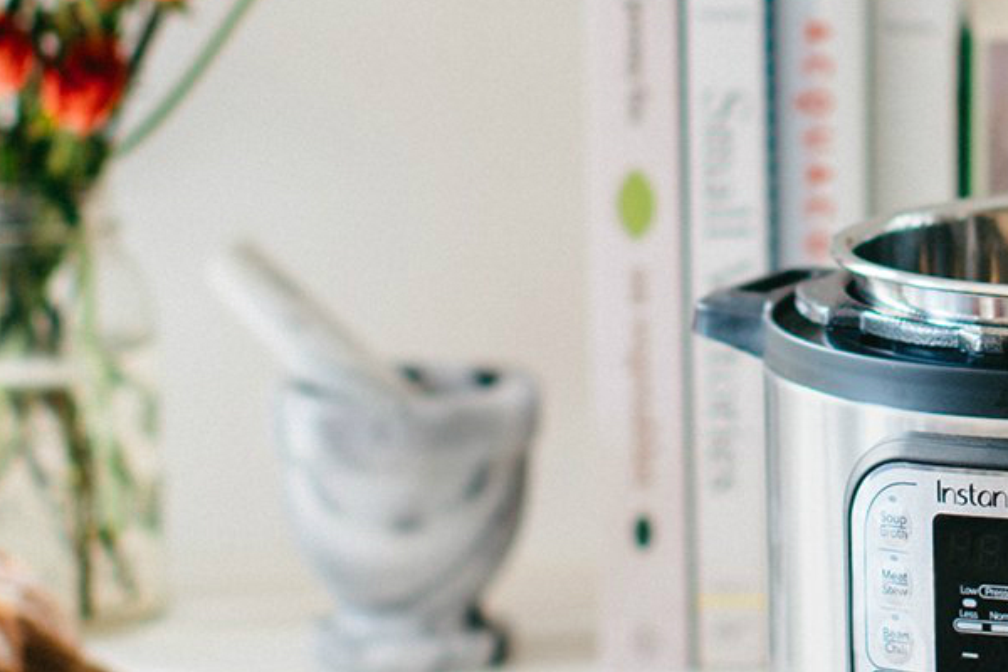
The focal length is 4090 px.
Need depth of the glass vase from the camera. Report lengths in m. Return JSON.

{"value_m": 1.84}

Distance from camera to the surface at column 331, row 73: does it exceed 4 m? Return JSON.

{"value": false}

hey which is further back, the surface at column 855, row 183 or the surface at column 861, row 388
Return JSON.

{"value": "surface at column 855, row 183"}

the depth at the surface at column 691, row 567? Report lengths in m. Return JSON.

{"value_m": 1.83}

